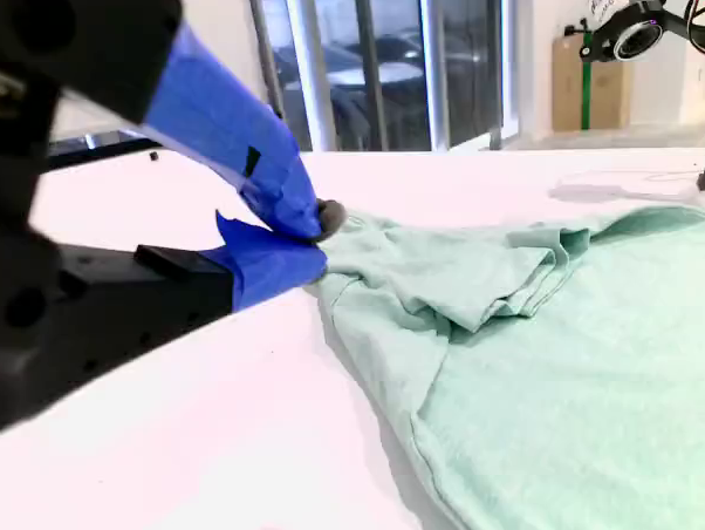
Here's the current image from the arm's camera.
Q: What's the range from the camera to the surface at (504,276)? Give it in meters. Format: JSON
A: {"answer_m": 0.163}
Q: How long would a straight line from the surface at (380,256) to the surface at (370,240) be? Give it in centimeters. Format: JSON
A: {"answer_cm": 1.3}
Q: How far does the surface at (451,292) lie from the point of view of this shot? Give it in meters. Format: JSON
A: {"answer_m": 0.156}
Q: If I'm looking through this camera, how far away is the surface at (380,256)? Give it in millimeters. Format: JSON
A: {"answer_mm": 187}
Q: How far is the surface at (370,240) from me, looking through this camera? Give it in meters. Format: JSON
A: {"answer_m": 0.197}
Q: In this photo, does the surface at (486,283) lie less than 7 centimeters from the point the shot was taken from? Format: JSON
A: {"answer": false}
